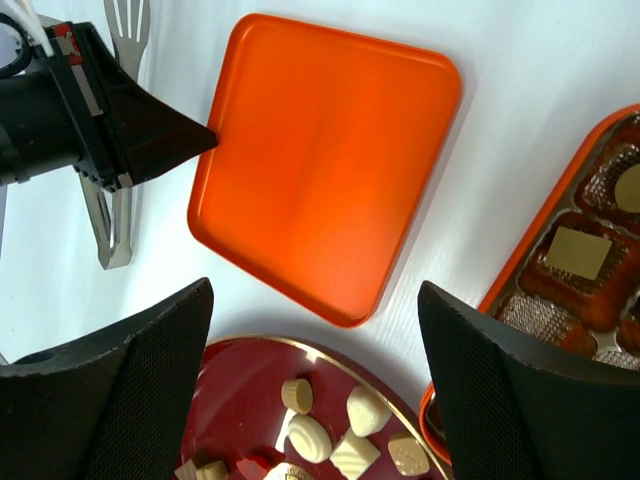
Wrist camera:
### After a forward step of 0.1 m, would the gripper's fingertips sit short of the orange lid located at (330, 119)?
Yes

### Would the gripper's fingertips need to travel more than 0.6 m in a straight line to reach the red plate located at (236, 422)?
No

